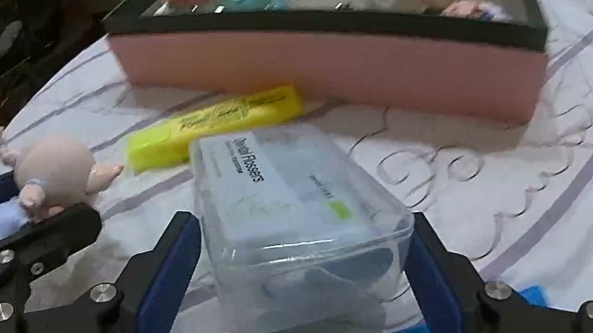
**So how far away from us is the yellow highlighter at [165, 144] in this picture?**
0.196 metres

